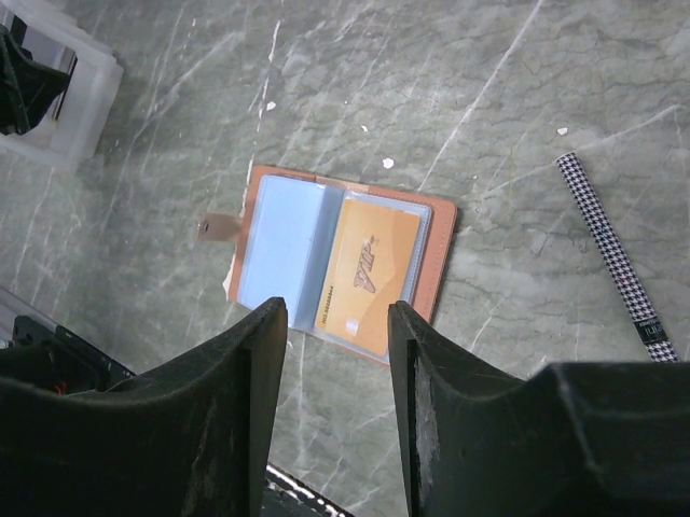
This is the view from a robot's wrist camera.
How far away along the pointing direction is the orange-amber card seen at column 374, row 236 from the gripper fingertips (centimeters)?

8.8

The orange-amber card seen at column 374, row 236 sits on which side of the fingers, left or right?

right

